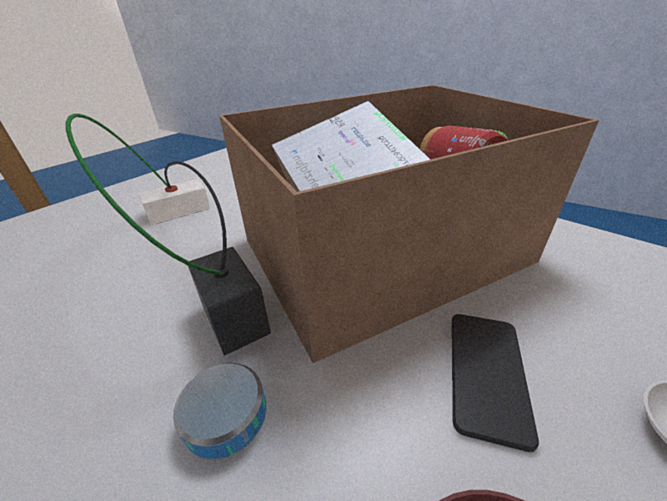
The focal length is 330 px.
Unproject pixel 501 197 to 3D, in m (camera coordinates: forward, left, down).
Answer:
(0.391, -0.200, -0.063)

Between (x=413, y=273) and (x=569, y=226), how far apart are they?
41.7 centimetres

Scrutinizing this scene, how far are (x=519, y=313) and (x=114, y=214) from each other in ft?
2.578

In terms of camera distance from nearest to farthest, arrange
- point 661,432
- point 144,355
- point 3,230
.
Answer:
point 661,432
point 144,355
point 3,230

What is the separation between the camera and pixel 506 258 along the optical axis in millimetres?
474

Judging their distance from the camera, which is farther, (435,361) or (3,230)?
(3,230)

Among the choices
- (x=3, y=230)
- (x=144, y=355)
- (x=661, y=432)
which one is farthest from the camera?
(x=3, y=230)

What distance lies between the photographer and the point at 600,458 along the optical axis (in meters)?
0.299

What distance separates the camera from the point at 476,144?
0.417 metres

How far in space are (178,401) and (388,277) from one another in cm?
24.8

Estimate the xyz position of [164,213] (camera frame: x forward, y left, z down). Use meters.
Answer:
(0.662, 0.341, -0.075)

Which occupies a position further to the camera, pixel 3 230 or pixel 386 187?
pixel 3 230

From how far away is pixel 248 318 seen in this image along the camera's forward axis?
15.43 inches

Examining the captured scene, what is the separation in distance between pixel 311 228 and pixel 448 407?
0.775 ft

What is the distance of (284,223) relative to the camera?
314 mm

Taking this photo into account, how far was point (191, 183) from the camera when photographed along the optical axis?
0.699 meters

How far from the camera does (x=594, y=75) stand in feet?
6.984

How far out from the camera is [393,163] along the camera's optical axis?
16.19 inches

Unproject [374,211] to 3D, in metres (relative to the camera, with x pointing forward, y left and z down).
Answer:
(0.309, -0.039, -0.037)

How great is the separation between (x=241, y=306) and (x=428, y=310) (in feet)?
0.809

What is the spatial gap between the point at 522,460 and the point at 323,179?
0.356 meters

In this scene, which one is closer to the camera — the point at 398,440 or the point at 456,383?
the point at 398,440

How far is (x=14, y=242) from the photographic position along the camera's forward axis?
0.626 meters
